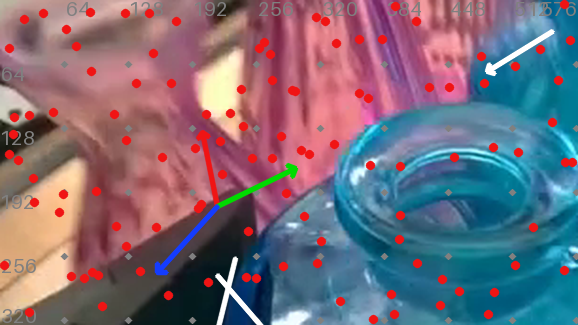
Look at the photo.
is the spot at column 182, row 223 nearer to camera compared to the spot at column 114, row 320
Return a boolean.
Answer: false
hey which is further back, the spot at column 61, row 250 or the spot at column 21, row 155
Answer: the spot at column 21, row 155
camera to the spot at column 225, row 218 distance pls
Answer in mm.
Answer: 93mm
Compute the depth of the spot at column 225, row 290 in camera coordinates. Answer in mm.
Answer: 90mm
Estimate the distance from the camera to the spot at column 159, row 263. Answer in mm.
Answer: 80mm
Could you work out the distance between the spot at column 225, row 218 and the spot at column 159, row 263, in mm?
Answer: 15mm
